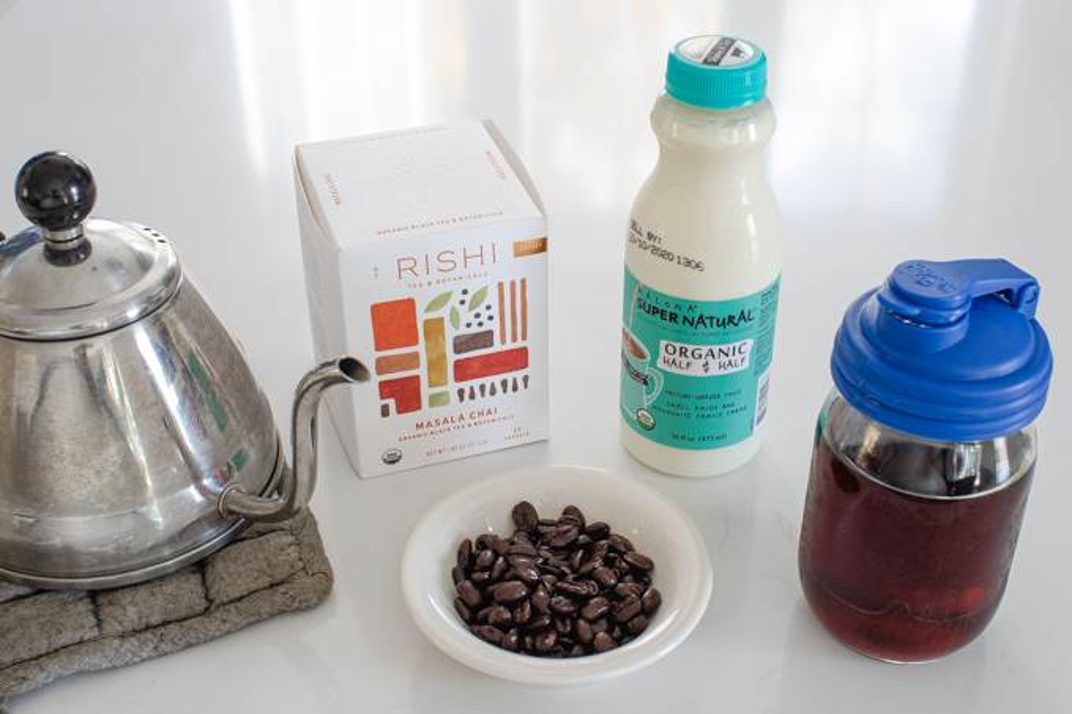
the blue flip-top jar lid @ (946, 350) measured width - 7.8 cm
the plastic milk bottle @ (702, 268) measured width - 6.6 cm
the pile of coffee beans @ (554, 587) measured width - 8.4 cm
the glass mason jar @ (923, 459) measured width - 8.3 cm
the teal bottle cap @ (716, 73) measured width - 4.0 cm
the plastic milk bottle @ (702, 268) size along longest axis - 18.7 cm
